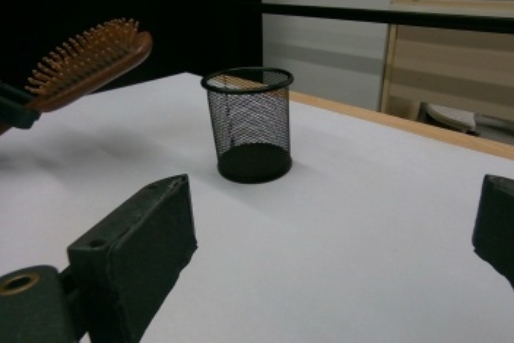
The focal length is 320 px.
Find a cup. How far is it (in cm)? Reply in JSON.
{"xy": [246, 89], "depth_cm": 27.6}
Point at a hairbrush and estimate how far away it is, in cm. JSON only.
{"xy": [101, 54], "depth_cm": 31.1}
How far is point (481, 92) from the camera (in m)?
1.29
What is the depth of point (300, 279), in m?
0.22
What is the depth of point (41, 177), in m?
0.33
